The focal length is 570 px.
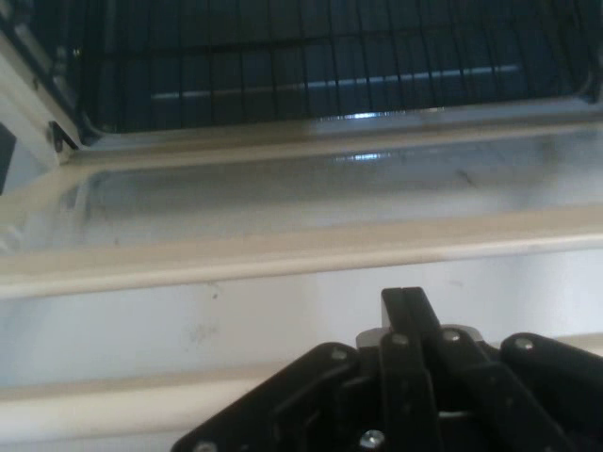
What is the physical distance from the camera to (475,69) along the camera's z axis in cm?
46.4

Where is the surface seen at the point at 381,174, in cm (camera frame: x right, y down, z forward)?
(6.2, -4.0, 44.8)

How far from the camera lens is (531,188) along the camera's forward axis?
1.453 ft

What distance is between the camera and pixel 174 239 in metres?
0.43

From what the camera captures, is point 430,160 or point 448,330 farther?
point 430,160

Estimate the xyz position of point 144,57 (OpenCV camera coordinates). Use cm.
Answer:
(-12.8, -13.7, 46.8)

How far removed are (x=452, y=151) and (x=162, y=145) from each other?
0.23m

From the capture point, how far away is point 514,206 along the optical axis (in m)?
0.44

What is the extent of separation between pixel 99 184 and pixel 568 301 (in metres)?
0.36

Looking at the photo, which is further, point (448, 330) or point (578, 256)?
point (578, 256)

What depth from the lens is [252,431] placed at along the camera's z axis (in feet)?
0.34

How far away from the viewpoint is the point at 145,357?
15.77 inches

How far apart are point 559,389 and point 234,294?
1.014ft

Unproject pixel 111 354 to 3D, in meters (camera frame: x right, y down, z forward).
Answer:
(-0.133, 0.091, 0.401)

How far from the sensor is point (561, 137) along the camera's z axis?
1.499ft

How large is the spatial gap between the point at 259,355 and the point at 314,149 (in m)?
0.16

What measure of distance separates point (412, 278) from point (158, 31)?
289 millimetres

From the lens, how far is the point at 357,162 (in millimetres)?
451

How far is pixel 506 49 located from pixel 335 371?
418 mm

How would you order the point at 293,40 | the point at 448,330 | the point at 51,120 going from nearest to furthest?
1. the point at 448,330
2. the point at 51,120
3. the point at 293,40

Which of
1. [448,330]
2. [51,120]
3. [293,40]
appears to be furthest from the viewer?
[293,40]

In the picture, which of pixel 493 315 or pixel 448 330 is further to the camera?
pixel 493 315

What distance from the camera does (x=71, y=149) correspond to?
0.42 meters
